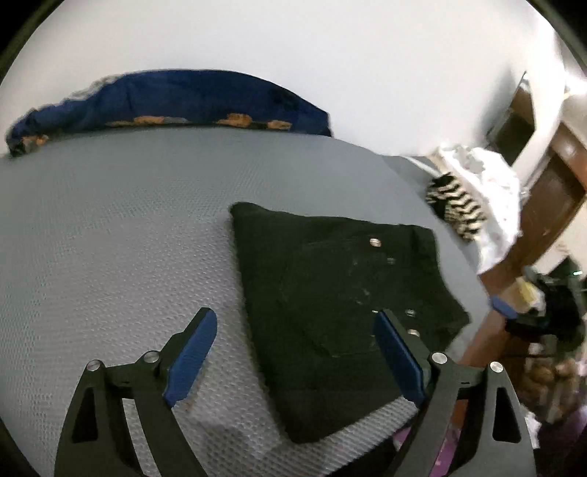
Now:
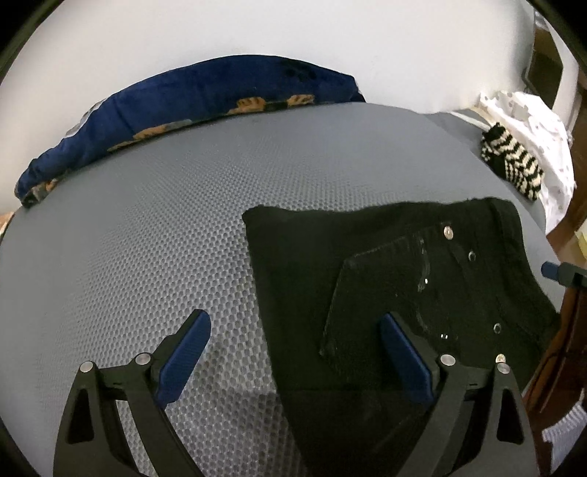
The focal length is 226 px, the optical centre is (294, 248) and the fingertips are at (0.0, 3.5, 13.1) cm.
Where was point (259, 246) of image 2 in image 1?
[242, 232]
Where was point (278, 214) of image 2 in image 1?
[259, 210]
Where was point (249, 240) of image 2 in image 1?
[235, 229]
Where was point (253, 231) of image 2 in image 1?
[240, 220]
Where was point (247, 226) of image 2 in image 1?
[234, 216]
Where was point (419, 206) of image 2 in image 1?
[357, 223]
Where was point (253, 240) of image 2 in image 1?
[238, 229]
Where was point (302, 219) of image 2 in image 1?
[276, 217]
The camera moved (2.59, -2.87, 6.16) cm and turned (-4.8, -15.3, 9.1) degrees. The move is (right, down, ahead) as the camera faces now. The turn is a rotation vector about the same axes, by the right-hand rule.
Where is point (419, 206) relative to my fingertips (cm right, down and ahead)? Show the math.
Match in image 1: (357, 223)
Lens distortion: too large to triangulate
Estimated depth ≈ 16.1 cm
Right of the camera ≈ 10.1 cm
Down from the camera ≈ -3.3 cm
From the fingertips = (right, down, depth) - fingertips = (10.1, -3.3, 16.1) - (0.0, 3.5, 13.1) = (10.1, -6.8, 3.0) cm
If I closed now, would that point be between the fingertips? no
